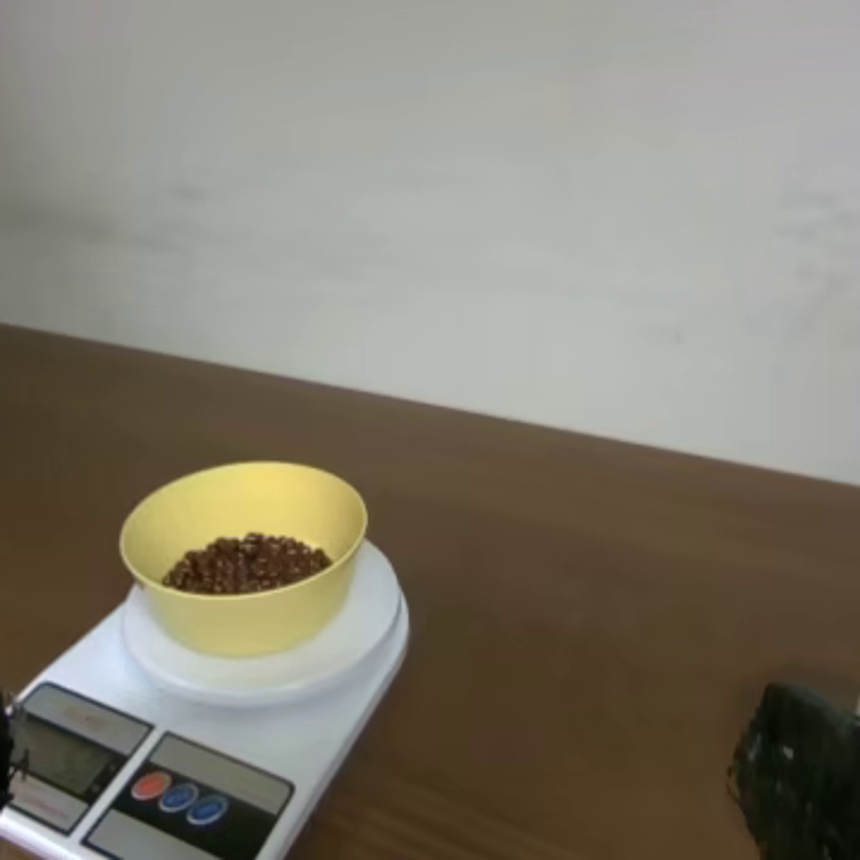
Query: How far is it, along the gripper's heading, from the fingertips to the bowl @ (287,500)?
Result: 12.1 in
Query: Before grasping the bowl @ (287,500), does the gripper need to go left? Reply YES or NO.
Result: YES
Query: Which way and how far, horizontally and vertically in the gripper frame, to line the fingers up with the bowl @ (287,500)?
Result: left 2.2 in, then down 5.7 in
